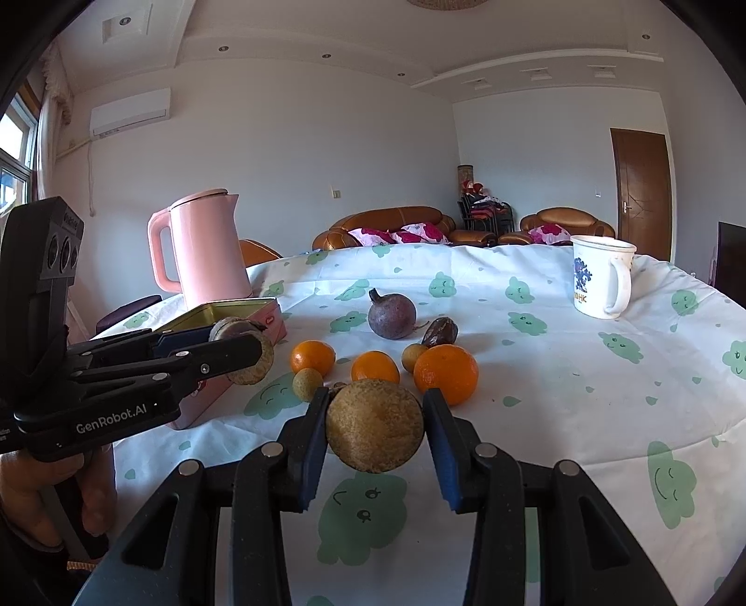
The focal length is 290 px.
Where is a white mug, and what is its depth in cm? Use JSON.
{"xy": [602, 274], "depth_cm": 26.6}
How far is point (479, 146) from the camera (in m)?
3.81
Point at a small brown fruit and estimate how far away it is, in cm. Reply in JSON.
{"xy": [408, 354], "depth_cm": 24.1}
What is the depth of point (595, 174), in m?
2.66
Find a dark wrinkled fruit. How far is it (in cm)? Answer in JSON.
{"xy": [444, 331], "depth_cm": 24.7}
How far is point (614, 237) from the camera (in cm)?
254.5
